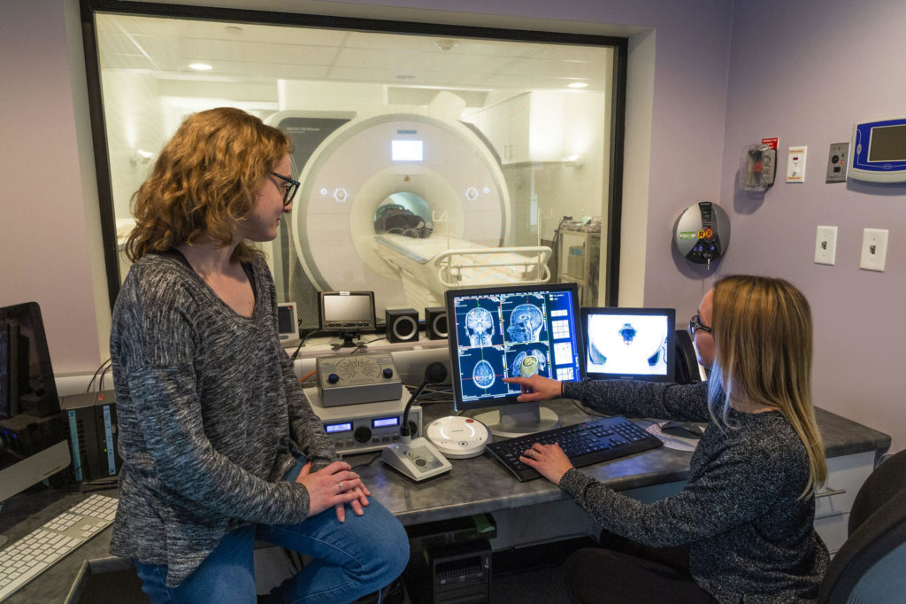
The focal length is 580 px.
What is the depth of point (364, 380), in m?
1.604
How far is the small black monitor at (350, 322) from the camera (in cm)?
206.6
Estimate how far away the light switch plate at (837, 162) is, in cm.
172.9
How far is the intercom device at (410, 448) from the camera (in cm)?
147.7
